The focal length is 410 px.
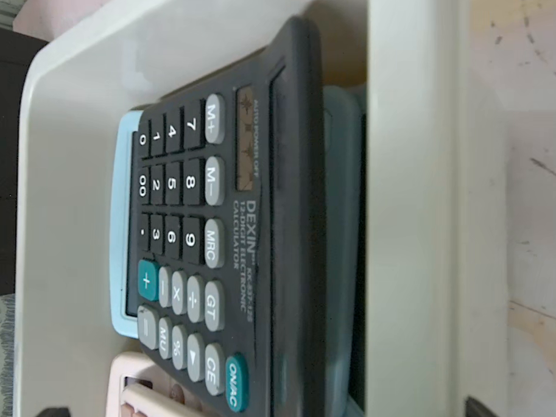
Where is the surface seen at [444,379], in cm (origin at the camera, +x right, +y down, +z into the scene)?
(2.9, 2.8, 7.5)

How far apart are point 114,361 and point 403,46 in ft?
0.631

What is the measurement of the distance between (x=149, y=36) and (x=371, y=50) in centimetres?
9.5

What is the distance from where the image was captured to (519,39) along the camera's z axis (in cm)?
18.5

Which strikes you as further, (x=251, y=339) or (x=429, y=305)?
(x=251, y=339)

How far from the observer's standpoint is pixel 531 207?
0.184 metres

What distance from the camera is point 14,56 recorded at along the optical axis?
0.520 metres

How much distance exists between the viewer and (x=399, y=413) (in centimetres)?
7.8

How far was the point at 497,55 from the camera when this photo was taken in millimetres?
191

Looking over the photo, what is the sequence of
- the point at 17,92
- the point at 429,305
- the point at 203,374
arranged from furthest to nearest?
the point at 17,92 → the point at 203,374 → the point at 429,305

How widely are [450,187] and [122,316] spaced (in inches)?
6.75

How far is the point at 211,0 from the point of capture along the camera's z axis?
0.118 m

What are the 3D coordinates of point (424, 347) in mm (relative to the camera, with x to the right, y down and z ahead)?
(26, 23, 76)

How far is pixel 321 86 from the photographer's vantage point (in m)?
0.097

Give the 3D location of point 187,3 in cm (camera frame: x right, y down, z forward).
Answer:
(-2.8, -5.9, 12.2)

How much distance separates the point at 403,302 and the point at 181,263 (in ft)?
0.313

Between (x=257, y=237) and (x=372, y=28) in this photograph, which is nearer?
(x=372, y=28)

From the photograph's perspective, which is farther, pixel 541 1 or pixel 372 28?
pixel 541 1

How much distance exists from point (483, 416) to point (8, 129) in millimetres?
594

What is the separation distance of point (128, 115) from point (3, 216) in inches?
16.53

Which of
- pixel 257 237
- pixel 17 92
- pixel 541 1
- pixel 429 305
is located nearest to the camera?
pixel 429 305

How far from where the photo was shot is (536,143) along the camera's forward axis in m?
0.182

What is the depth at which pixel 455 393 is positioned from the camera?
0.075m
